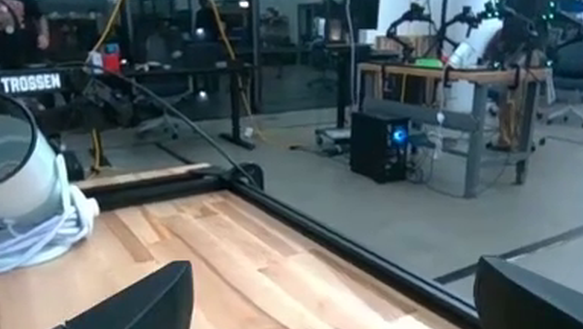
- Is the point at [493, 284] farther from the camera than the point at [393, 5]? Yes or no?
= No
- Which is closest to the camera between the point at [478, 223] and the point at [496, 291]?
= point at [496, 291]
- I wonder if the point at [282, 51] is further away from the camera than the point at [404, 325]. Yes or no?
= Yes
- What's the distance to the point at [293, 137] from the camera position (m)? Digits only.
= 5.05
- Find the real distance, not the image one, between the point at [404, 325] and the point at [393, 5]. In m, please. Digits only.
= 4.43
- What's the 3D distance the point at [496, 291] to the point at [293, 137] (m)? Digits only.
= 4.97
